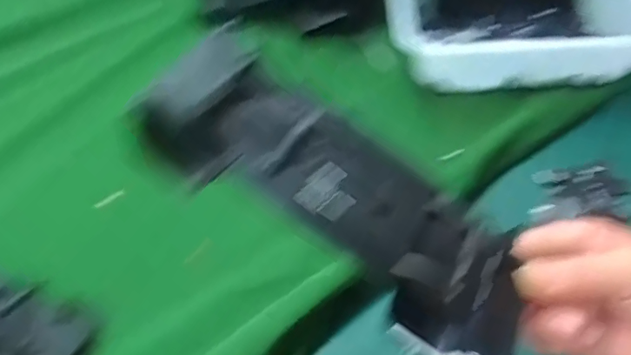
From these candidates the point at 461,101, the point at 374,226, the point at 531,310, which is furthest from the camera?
the point at 461,101

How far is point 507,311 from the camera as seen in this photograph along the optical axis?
0.23 meters

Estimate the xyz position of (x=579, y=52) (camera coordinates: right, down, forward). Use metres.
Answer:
(0.225, -0.106, 0.420)

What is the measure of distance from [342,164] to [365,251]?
0.04 meters

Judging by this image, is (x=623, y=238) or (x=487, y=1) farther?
(x=487, y=1)

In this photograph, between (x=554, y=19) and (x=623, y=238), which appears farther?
(x=554, y=19)

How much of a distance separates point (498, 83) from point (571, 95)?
0.240ft

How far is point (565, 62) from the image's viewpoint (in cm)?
42.8

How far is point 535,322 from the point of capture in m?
0.24

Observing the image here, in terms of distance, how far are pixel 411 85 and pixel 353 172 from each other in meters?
0.30

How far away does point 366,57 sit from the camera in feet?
1.74

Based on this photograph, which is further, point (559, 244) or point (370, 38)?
point (370, 38)

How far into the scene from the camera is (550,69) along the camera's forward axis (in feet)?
1.44

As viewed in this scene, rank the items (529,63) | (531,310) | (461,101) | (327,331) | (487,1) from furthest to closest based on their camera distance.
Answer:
(487,1), (461,101), (529,63), (327,331), (531,310)

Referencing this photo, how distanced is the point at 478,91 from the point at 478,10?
0.26 meters

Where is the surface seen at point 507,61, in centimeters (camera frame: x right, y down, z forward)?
(16.8, -10.1, 43.4)

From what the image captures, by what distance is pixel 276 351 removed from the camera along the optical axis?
0.979 feet

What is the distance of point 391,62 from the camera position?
0.51 metres

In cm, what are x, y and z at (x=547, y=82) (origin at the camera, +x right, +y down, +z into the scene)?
(21.9, -8.9, 46.4)

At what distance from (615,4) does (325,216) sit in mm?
587

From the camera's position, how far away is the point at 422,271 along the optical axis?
0.21 metres

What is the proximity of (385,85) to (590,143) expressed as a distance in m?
0.21

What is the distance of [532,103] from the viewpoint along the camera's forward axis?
0.46 meters
